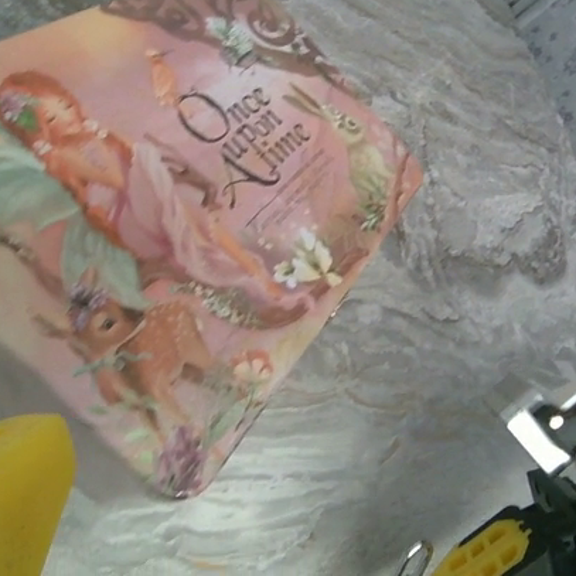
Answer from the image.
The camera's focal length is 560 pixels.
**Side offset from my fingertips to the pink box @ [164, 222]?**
Left by 2.8 in.

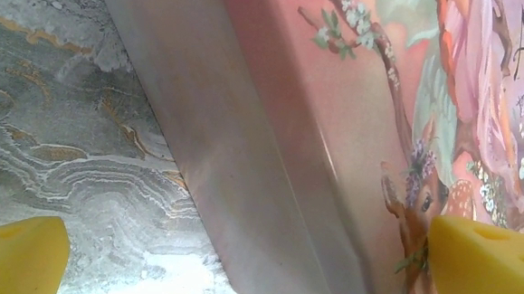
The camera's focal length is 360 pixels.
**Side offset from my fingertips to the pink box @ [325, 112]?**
Right by 0.7 in.

